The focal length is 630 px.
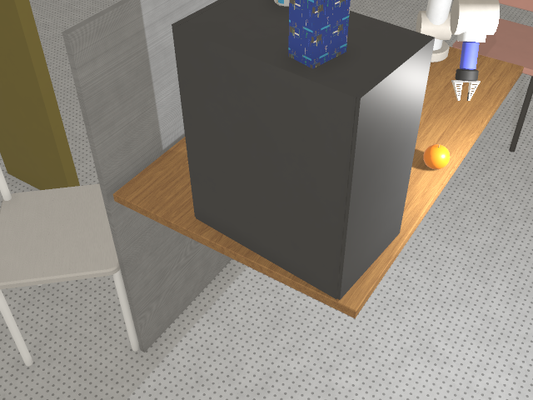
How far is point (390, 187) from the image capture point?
57.30 inches

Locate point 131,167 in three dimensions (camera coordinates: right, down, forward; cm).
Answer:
(-39.4, -9.6, 184.9)

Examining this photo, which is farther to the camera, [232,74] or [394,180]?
[394,180]

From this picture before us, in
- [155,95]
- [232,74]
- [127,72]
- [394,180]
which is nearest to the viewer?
[232,74]

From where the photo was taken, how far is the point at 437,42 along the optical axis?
7.519ft

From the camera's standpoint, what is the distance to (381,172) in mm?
1365

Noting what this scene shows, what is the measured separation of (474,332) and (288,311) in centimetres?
69.6

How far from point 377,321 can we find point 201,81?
1371 mm

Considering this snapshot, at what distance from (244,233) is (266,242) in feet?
0.244

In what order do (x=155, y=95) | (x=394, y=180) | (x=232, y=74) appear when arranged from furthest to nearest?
(x=155, y=95) > (x=394, y=180) > (x=232, y=74)

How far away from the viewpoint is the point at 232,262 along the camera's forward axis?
2635 millimetres

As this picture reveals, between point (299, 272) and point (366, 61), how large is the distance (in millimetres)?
558

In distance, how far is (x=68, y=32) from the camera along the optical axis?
1477 millimetres

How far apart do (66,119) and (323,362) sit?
2003 mm

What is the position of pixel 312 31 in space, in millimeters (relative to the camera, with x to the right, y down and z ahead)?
(84, -307, 1155)

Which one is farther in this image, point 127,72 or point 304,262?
point 127,72

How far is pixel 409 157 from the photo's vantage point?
4.841 ft

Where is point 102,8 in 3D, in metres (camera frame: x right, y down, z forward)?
(-1.140, -1.332, 4.425)

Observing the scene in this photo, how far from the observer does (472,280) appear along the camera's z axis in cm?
254.9

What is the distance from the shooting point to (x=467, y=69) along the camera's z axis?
72.07 inches

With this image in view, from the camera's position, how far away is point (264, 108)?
130.0 centimetres

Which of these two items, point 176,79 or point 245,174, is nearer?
point 245,174

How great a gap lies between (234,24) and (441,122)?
94.2cm
